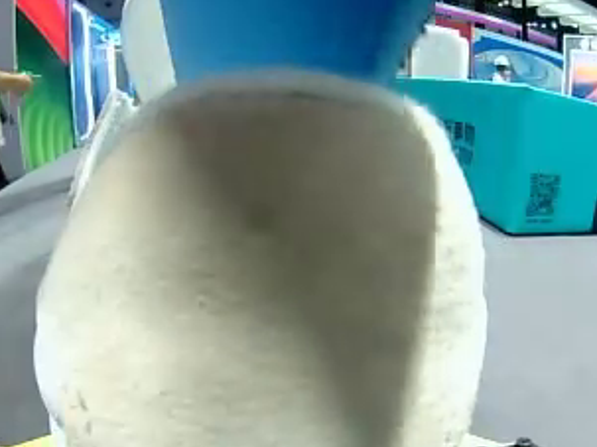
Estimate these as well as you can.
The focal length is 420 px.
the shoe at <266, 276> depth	5.3 cm.
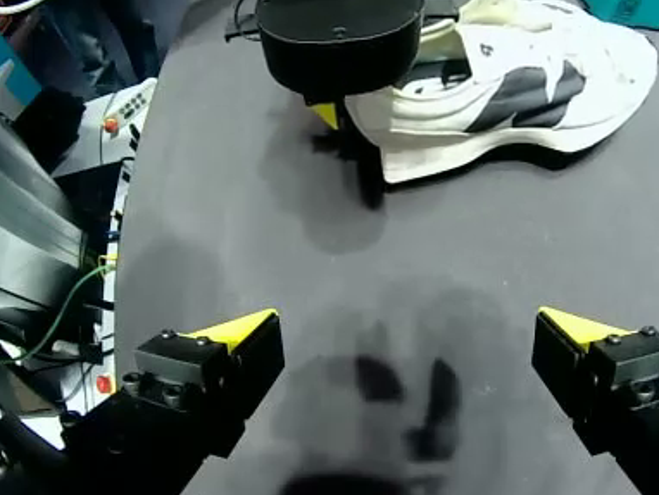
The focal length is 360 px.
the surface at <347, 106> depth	23.8 cm.
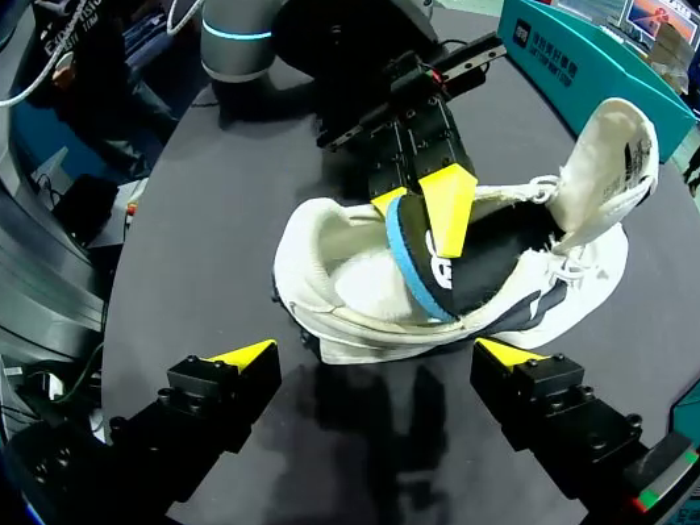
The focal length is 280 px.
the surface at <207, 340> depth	20.9 cm.
